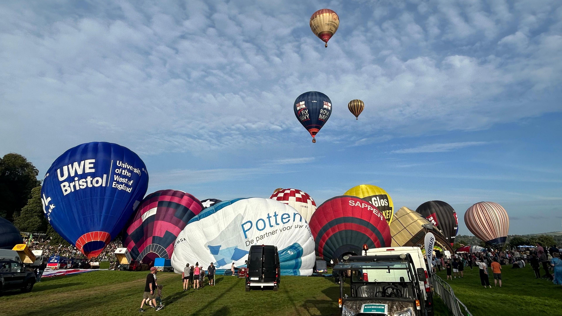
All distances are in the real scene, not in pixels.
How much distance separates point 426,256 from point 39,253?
34565 mm

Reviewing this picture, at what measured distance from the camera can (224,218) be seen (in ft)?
80.9

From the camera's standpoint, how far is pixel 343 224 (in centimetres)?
2561

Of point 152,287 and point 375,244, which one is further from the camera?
point 375,244

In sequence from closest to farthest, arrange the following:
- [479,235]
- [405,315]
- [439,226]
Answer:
[405,315] → [439,226] → [479,235]

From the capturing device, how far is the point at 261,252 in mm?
17984

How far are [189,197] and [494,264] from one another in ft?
82.9

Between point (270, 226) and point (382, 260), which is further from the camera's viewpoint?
point (270, 226)

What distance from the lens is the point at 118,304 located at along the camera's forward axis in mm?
13906

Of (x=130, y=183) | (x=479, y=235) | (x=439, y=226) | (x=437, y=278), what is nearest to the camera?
(x=437, y=278)

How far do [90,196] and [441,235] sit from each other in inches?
1447

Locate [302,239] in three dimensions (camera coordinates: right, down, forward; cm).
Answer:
(157, 602, 2464)

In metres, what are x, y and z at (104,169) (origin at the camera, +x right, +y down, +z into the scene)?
(-14.76, 0.95, 28.08)

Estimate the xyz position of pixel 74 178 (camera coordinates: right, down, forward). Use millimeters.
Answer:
(-16873, 1707, 27500)

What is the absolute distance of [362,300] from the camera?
23.9 ft

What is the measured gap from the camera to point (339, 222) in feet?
84.9

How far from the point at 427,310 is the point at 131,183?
26.4 meters

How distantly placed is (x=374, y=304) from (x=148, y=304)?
33.8 feet

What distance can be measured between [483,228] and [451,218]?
13772mm

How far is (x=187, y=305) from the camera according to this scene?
1350 centimetres

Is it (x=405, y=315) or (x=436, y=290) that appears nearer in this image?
(x=405, y=315)

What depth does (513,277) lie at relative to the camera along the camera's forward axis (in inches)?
874

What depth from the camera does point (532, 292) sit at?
15531mm
